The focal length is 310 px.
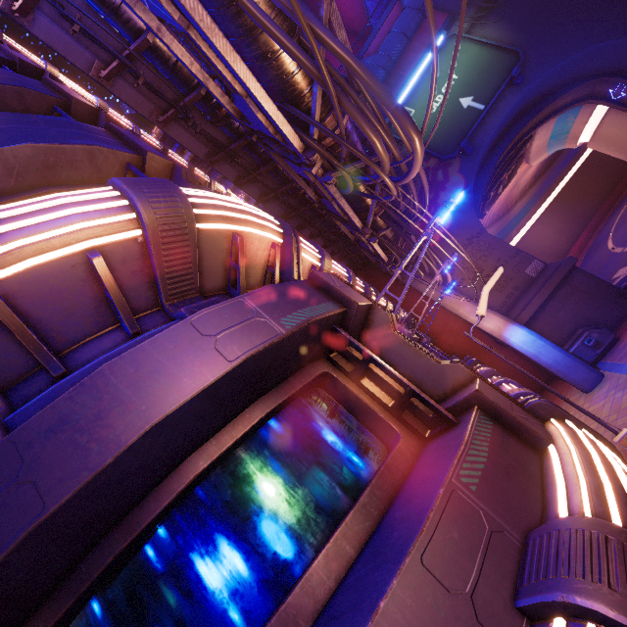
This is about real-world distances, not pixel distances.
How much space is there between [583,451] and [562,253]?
186 feet

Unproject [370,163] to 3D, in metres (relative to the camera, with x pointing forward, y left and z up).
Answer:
(6.43, -1.18, 3.09)

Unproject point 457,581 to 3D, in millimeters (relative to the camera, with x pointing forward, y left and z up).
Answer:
(1784, -817, -1525)

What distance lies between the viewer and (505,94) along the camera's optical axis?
2052 cm

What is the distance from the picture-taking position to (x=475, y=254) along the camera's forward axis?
2034 centimetres

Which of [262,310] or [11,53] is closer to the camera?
[262,310]

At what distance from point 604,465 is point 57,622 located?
4.07 m

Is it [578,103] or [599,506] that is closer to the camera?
[599,506]

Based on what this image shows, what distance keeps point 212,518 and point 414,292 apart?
906 inches

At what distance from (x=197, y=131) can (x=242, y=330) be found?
360 inches

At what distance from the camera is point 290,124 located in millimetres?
6566

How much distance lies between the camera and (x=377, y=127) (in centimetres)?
662

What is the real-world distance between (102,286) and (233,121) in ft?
26.8

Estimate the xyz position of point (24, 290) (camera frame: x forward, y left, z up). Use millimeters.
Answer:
(2555, 2351, 188)

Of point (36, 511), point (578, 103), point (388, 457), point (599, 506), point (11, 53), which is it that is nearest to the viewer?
point (36, 511)

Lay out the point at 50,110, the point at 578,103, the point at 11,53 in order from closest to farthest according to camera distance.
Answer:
1. the point at 50,110
2. the point at 11,53
3. the point at 578,103

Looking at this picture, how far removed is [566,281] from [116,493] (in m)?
22.6

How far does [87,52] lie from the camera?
22.0ft

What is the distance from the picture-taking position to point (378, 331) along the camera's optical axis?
409 centimetres

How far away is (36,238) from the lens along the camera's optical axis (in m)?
2.52

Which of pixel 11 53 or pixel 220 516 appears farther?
pixel 11 53

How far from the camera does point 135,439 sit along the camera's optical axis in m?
2.08

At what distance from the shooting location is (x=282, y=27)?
513cm
